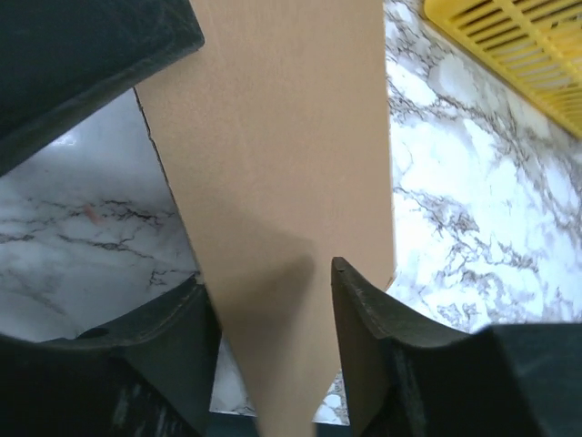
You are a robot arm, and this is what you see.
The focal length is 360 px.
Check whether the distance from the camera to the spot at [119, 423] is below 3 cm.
no
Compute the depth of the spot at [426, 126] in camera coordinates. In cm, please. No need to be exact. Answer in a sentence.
The camera is separated from the spot at [426, 126] by 33 cm.
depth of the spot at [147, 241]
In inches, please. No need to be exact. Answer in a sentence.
From the lens, the spot at [147, 241] is about 8 in away.
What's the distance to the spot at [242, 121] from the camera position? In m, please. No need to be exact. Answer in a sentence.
The estimated depth of the spot at [242, 121] from the camera is 0.11 m.
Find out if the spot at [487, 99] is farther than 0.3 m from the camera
yes
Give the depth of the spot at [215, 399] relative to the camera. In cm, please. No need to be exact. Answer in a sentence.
The camera sees the spot at [215, 399] at a depth of 22 cm.
